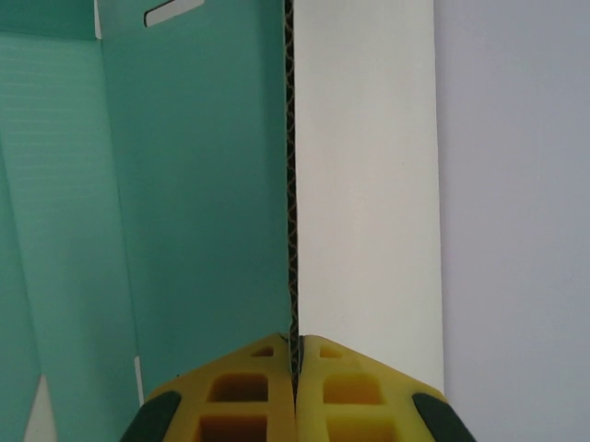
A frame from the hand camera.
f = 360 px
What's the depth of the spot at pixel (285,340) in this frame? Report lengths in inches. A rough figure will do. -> 3
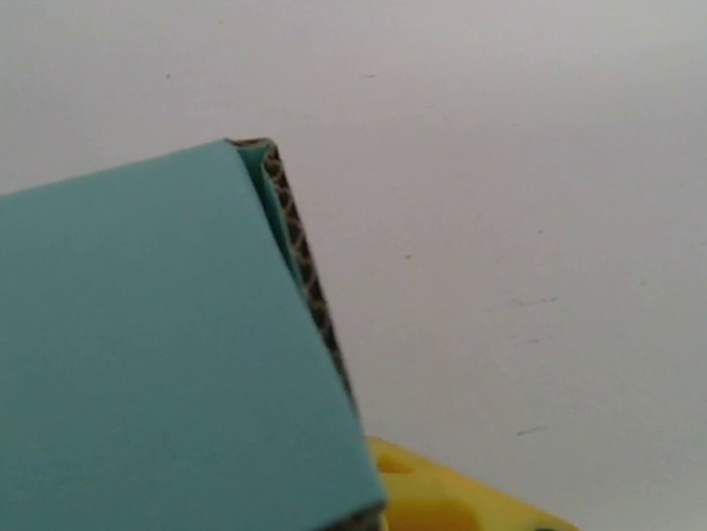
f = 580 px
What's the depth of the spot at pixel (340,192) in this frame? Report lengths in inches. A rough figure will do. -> 6
